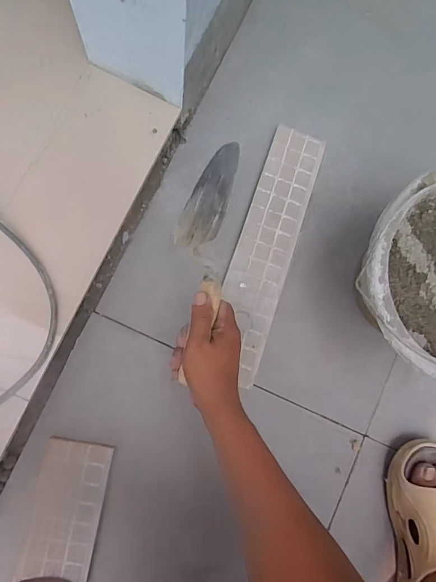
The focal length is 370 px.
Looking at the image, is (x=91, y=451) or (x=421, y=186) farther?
(x=91, y=451)

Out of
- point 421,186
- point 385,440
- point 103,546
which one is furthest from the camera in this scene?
point 385,440

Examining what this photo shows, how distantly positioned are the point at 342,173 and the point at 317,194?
56 mm

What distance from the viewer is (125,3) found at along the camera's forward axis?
335 millimetres

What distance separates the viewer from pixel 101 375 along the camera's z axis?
1.631 feet

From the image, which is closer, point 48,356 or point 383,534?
point 48,356

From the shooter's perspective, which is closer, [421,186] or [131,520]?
[421,186]

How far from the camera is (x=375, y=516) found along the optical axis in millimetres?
525

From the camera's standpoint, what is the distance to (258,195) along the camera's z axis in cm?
52.9

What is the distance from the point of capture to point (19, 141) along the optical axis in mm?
431

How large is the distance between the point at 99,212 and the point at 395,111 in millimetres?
473

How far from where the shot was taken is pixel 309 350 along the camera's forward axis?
53.0 centimetres

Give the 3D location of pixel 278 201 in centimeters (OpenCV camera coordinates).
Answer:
(8.7, -12.7, 53.1)

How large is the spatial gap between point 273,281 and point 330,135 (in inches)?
9.52

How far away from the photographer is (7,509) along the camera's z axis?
47.3cm

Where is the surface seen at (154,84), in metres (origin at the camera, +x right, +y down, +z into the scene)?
(-0.072, -0.237, 0.427)

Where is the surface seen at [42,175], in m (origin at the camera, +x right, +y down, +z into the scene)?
(-0.203, -0.133, 0.429)

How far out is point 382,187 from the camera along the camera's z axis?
1.831 ft

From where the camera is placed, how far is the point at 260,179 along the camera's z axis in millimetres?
532

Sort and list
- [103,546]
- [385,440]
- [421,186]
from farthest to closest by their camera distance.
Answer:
[385,440]
[103,546]
[421,186]

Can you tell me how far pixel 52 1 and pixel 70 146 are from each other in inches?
6.87

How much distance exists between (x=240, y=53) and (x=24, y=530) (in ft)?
2.348

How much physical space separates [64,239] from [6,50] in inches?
9.28
